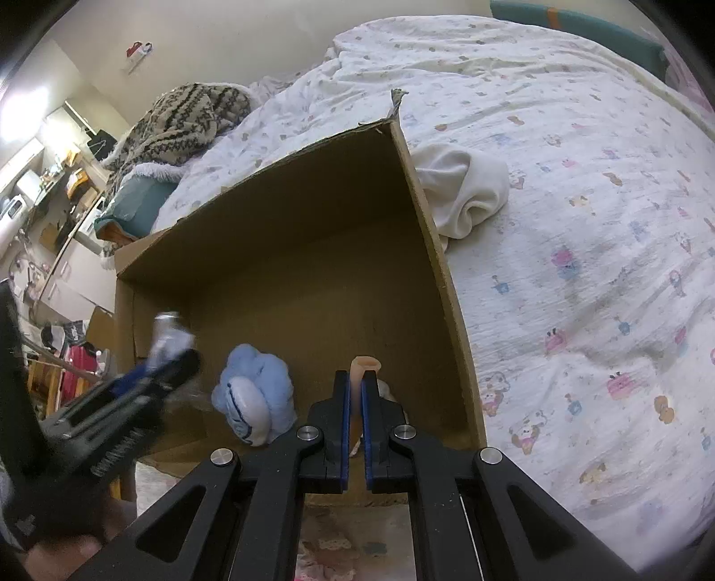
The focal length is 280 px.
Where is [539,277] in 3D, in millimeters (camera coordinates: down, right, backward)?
(-27, 152, -190)

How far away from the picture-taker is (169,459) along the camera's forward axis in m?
0.182

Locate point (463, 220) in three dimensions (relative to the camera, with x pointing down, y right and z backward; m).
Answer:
(-0.077, 0.093, -0.216)

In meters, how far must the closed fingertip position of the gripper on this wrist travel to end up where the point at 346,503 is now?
0.059

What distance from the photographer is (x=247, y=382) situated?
18.3cm

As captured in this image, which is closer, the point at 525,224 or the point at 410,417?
the point at 410,417

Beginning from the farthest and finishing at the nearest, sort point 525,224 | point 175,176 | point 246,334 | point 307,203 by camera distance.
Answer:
point 175,176 → point 246,334 → point 525,224 → point 307,203

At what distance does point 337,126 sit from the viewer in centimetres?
47.3

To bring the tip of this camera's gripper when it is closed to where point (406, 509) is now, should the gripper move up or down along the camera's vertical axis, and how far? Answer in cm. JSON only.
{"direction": "down", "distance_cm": 10.1}

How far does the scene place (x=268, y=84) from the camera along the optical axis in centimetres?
93.5

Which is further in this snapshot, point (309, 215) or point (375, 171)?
point (309, 215)

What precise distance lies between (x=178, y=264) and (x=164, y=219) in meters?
0.351

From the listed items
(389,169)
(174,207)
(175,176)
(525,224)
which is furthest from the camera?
(175,176)

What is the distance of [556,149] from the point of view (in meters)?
0.223

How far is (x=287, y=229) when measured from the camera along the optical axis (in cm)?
20.9

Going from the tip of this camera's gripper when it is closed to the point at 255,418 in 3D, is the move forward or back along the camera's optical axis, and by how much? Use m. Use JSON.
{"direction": "forward", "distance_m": 0.045}

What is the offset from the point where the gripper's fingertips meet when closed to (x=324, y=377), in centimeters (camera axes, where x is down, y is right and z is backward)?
(1.8, -2.6, -9.0)

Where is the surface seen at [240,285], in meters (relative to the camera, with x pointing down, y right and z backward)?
(-0.025, -0.117, -0.263)

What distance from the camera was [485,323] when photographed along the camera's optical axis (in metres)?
0.197

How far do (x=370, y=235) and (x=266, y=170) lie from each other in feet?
0.352

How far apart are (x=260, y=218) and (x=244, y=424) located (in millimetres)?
150

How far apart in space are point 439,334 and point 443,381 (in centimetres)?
3.4

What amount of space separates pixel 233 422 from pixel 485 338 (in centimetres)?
20.2

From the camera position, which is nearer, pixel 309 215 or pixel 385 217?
pixel 309 215

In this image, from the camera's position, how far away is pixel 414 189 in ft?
0.378

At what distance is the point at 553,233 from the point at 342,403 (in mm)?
230

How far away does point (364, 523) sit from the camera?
0.158 metres
